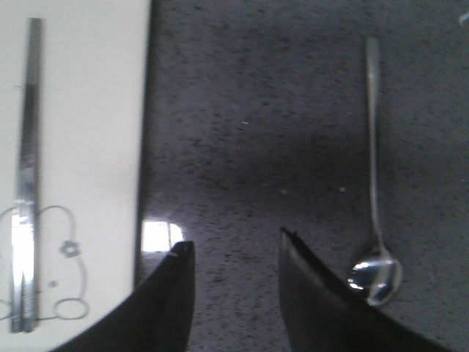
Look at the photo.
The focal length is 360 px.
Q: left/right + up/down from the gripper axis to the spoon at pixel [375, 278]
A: Right by 9.3 cm, then down by 8.6 cm.
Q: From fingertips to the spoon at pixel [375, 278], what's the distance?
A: 16.6 cm.
